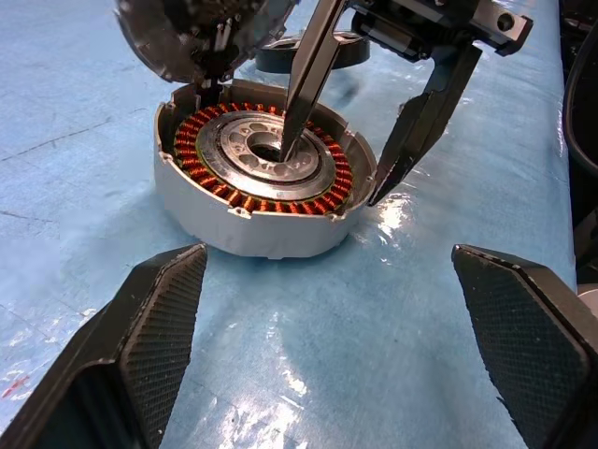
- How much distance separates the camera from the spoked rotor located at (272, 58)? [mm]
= 245
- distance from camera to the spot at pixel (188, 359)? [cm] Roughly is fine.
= 9
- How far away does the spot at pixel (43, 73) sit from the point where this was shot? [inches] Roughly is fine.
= 10
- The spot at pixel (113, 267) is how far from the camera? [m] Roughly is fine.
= 0.14
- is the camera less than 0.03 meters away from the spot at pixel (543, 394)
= Nope
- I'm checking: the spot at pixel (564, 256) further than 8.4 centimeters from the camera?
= Yep
